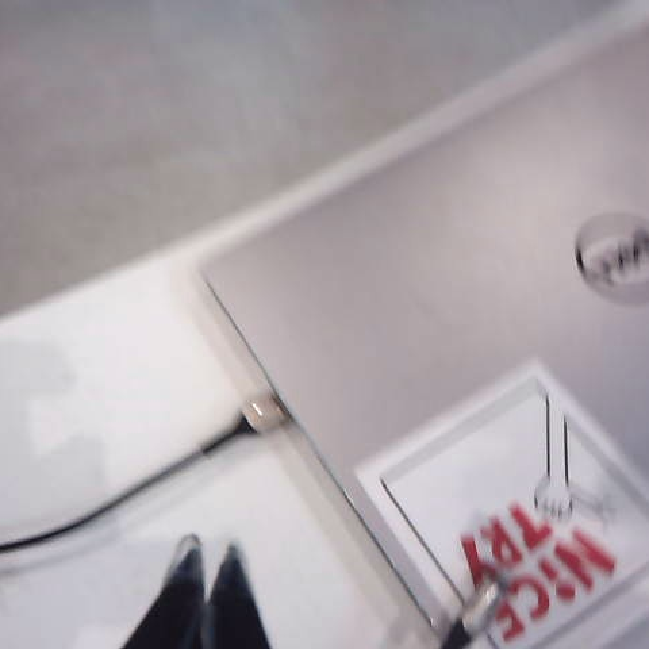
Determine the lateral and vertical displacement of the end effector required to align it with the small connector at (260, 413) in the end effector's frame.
Right: 0.2 inches / down: 3.4 inches
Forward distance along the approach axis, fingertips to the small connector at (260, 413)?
6.1 inches
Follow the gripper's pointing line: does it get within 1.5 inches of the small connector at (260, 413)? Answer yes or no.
No
